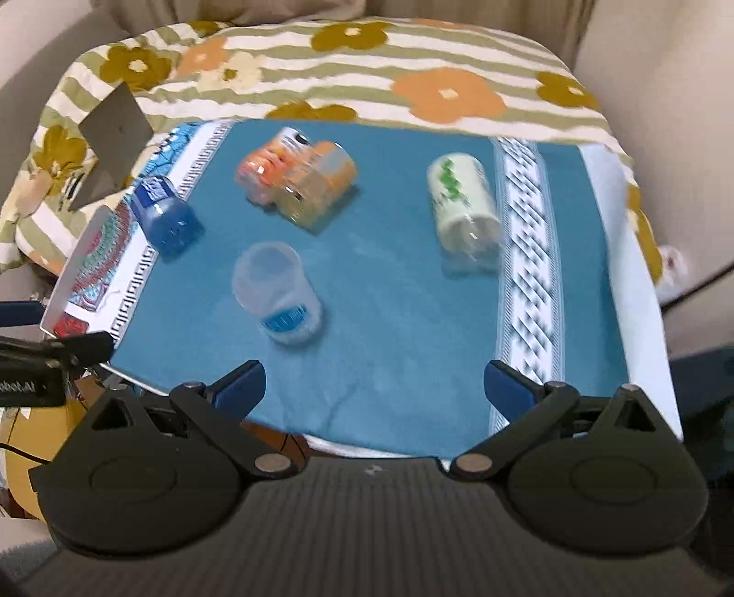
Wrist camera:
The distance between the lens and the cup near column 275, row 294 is 10.3 in.
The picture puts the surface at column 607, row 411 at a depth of 2.6 in.
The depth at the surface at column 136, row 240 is 14.7 in.
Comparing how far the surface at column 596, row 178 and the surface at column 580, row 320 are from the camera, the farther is the surface at column 596, row 178.
